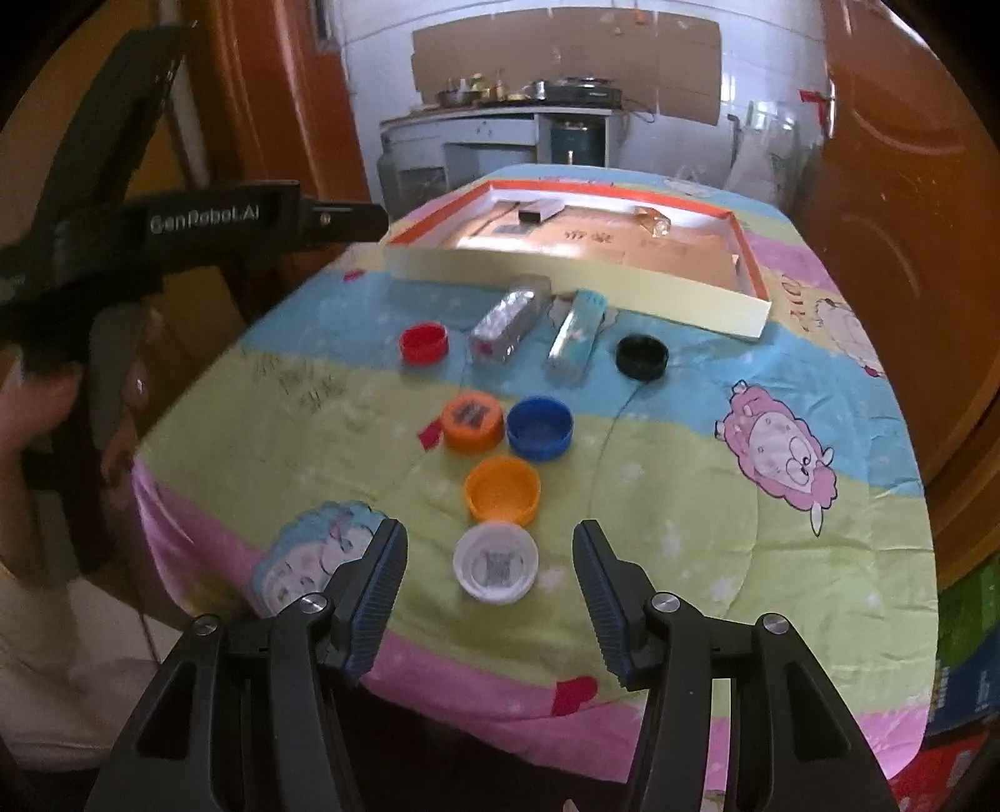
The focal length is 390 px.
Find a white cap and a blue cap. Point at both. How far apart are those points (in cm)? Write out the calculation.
White cap: pixel (495, 563), depth ≈ 14.2 cm
Blue cap: pixel (539, 428), depth ≈ 18.3 cm
Offset across the image ≈ 5.6 cm
Depth offset = 18.3 − 14.2 = 4.1 cm
Distance = √(offset across the image² + depth offset²) = √(5.6² + 4.1²) = 6.9 cm
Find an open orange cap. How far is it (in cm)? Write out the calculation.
Position in the image: (504, 489)
Edges: (463, 485), (541, 493)
Size in pixels = √((541 − 463)² + (493 − 485)²) = 78 px
Real size ≈ 3.2 cm
Distance from the camera = focal length × real size ÷ size in pixels = 390 × 3.2 ÷ 78 = 16.0 cm
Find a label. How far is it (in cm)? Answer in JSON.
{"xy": [472, 411], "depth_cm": 18.3}
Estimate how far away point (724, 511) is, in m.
0.15
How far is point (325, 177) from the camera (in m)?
0.32
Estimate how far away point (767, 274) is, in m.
0.29
